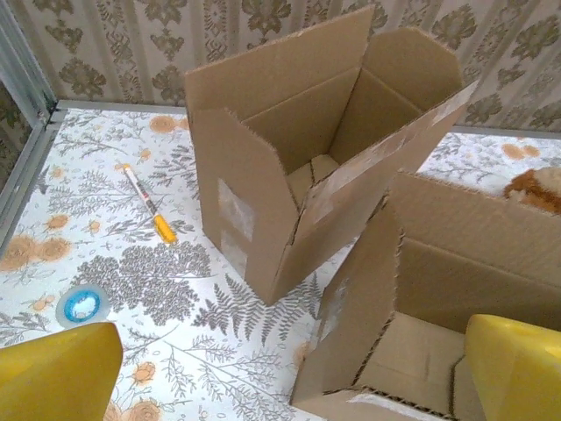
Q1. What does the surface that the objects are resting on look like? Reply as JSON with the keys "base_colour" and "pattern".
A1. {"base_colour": "white", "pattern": "grey and orange flowers and leaves"}

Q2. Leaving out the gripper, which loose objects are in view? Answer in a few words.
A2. Two cardboard boxes, a pen, a tape roll, a fuzzy brown and white item

Q3. How far back is pixel [140, 32] relative to pixel [148, 304], as seen by the camera?
A3. around 10 centimetres

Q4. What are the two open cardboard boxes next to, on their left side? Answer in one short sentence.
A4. The boxes are next to a pen and a roll of tape.

Q5. Need depth of the blue tape roll at [81, 307] from the camera.
A5. around 37 centimetres

Q6. Depth comparison between the orange-tipped pen at [150, 205] and pixel [278, 210]: which is farther?
A6. the orange-tipped pen at [150, 205]

Q7. Roughly how far is the blue tape roll at [81, 307] from the orange-tipped pen at [150, 205] in the actual scene?
A7. around 14 centimetres

